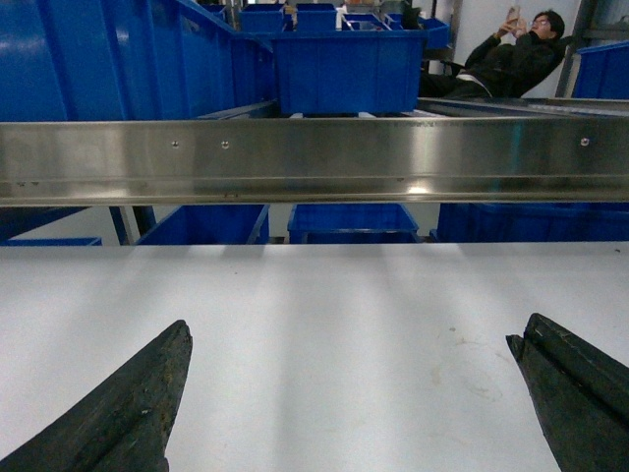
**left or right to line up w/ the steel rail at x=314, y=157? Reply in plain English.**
Pretty sure it's left.

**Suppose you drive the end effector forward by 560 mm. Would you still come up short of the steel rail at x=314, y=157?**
No.

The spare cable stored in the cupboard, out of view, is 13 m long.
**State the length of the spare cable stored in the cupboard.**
The spare cable is 13 m long.

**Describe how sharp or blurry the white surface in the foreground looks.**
Fairly sharp

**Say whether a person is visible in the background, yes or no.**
Yes, one is visible.

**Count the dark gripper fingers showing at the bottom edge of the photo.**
Two

